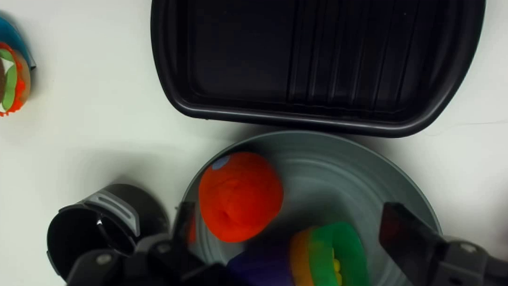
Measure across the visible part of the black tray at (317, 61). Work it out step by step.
Actual span ≈ 25.0 cm
Opposite edges: (156, 68), (468, 68)
Span in the image = 468 − 156 = 312 px
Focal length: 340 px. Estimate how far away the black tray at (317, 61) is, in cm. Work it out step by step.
Distance from the camera = focal length × actual span / span in the image = 340 × 25.0 / 312 = 27.2 cm
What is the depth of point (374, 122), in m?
0.284
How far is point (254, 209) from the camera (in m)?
0.287
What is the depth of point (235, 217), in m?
0.288
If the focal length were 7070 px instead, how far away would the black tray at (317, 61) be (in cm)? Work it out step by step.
Distance from the camera = focal length × actual span / span in the image = 7070 × 25.0 / 312 = 566.5 cm
